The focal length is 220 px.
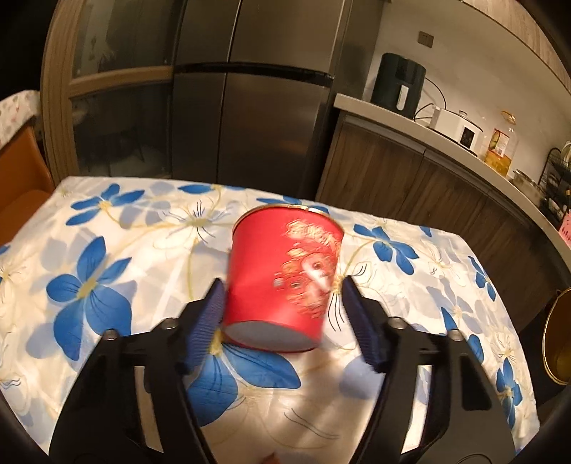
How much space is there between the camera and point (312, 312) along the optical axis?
0.101 meters

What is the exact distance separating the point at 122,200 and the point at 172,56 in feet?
3.075

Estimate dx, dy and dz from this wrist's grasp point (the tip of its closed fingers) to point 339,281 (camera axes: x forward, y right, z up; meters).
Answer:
(0.047, 0.048, -0.011)

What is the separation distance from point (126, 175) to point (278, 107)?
2.623ft

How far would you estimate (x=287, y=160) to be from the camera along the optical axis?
0.675 meters

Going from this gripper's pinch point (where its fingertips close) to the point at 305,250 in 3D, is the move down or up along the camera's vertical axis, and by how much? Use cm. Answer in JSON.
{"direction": "up", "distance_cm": 2.2}

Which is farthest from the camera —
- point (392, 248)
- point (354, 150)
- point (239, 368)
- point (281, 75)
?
point (354, 150)

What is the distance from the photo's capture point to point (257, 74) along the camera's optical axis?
0.559 metres

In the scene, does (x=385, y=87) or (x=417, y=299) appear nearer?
(x=417, y=299)

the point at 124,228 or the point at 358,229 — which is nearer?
the point at 124,228

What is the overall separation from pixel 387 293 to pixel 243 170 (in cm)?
69.6

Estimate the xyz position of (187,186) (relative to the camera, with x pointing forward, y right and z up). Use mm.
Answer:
(264, -127, 54)

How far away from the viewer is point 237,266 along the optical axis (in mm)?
121

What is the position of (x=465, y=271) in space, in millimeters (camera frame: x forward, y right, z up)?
(253, 294, -72)

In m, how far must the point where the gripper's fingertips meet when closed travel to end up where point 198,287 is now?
0.063

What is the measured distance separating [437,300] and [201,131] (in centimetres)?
89.4

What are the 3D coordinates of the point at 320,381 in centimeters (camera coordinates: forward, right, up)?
(10.7, 2.3, -9.4)

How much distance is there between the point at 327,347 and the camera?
0.127m

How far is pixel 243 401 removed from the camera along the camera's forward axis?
0.296 ft

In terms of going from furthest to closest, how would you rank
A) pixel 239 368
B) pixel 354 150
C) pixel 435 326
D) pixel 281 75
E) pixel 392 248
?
pixel 354 150 > pixel 281 75 > pixel 392 248 > pixel 435 326 > pixel 239 368

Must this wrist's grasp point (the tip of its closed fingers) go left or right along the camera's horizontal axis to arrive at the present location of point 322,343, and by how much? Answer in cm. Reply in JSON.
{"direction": "right", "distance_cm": 2.7}

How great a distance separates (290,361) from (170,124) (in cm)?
107.7

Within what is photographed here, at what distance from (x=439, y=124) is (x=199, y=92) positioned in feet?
3.297

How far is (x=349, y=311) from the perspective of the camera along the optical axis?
0.100 metres

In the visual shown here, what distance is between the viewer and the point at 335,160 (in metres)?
0.731

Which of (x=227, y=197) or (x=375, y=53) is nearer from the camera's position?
(x=227, y=197)

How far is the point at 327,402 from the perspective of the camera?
9.5cm
